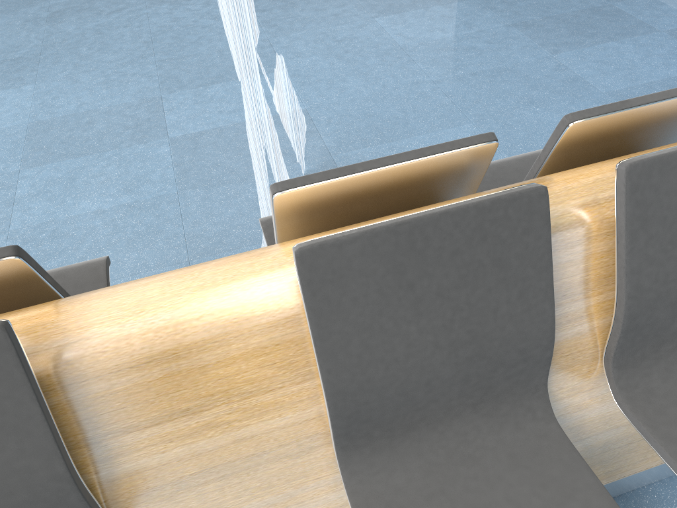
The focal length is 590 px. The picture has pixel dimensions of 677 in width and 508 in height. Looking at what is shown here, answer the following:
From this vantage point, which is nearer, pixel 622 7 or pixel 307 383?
pixel 307 383

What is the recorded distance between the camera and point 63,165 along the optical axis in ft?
9.57

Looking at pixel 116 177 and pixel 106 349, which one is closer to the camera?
pixel 106 349

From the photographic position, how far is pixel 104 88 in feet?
11.5

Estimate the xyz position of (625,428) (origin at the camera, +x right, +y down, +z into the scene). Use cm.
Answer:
(72, 44, 147)

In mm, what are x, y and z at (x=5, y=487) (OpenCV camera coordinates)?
(-578, 404, 1018)

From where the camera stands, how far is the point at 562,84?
10.3 feet

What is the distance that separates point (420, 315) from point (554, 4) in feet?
11.7

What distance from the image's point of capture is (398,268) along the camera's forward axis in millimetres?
1067

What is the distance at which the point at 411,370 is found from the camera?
1.15m

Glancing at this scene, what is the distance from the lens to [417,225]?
105 cm

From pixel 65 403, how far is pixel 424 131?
224cm

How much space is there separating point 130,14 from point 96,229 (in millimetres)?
2548

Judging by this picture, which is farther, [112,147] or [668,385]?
[112,147]

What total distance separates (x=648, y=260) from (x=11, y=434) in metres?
1.24

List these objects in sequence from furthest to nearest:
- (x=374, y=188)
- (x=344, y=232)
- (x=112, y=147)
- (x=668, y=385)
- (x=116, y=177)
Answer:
(x=112, y=147), (x=116, y=177), (x=668, y=385), (x=374, y=188), (x=344, y=232)

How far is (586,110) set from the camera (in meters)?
1.27

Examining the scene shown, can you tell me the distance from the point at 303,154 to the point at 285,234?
4.73ft

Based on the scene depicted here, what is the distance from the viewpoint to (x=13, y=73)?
3.75 metres

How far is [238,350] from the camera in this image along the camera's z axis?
44.0 inches

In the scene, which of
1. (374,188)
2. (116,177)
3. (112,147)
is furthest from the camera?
(112,147)

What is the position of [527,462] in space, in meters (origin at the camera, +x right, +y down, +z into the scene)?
(0.40, 0.44, 1.23)

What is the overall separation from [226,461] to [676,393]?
1.01 metres
